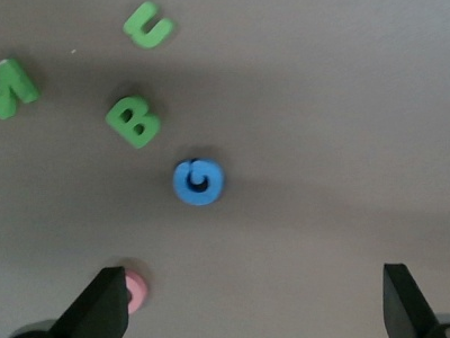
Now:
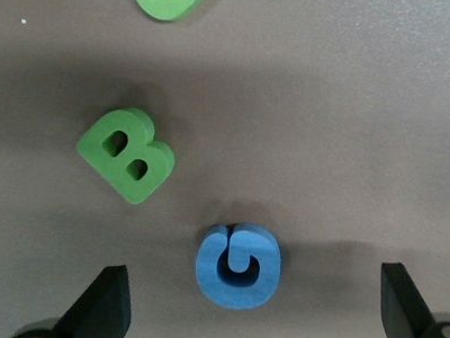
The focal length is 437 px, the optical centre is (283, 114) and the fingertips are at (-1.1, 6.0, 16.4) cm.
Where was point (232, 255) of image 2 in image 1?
[193, 174]
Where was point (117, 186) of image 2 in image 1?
[128, 139]
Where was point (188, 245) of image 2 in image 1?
[169, 170]
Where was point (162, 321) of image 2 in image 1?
[155, 215]
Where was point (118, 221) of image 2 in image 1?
[130, 159]
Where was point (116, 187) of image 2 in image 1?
[127, 139]
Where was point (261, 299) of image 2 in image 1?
[210, 199]
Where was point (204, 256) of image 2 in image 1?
[177, 175]
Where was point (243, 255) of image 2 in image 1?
[199, 174]
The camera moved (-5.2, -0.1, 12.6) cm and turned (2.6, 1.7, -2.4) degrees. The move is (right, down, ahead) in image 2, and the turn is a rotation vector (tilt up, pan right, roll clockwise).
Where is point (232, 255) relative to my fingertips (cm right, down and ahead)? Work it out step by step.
In image 1: (193, 174)
Lens distortion: small
Without the rotation = (193, 174) rotated by (-2.6, -1.7, 2.4) degrees = (176, 191)
Parallax in y = 191 - 255 = -64 px
Pixels from centre = 191 - 114 = 77 px
Depth = (focal length * move down - pixels from centre * move ahead) / parallax = (437 * (-0.1) - 77 * 12.6) / (-64) = (-43.7 - 970.2) / (-64) = -1013.9 / (-64) = 15.8 cm
Right of the camera = (x - centre x) * depth / focal length = (232 - 283) * 15.8 / 437 = -1.8 cm
Down from the camera = (y - centre y) * depth / focal length = (255 - 114) * 15.8 / 437 = 5.1 cm
From the fingertips = (right, down, depth) - fingertips = (-1.8, 5.1, 15.8) - (-1.1, 6.0, 16.4) = (-0.7, -0.9, -0.6) cm
Would the fingertips close on that exact spot? yes
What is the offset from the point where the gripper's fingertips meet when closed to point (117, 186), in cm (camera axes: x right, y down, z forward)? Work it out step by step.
In image 1: (128, 139)
Lens distortion: small
Without the rotation = (128, 139) rotated by (-2.6, -1.7, 2.4) degrees = (111, 152)
Parallax in y = 152 - 186 = -34 px
Pixels from centre = 152 - 114 = 38 px
Depth = (focal length * move down - pixels from centre * move ahead) / parallax = (437 * (-0.1) - 38 * 12.6) / (-34) = (-43.7 - 478.8) / (-34) = -522.5 / (-34) = 15.4 cm
Right of the camera = (x - centre x) * depth / focal length = (117 - 283) * 15.4 / 437 = -5.8 cm
Down from the camera = (y - centre y) * depth / focal length = (186 - 114) * 15.4 / 437 = 2.5 cm
From the fingertips = (right, down, depth) - fingertips = (-5.8, 2.5, 15.4) - (-1.1, 6.0, 16.4) = (-4.7, -3.5, -1.0) cm
Would the fingertips close on that exact spot? no
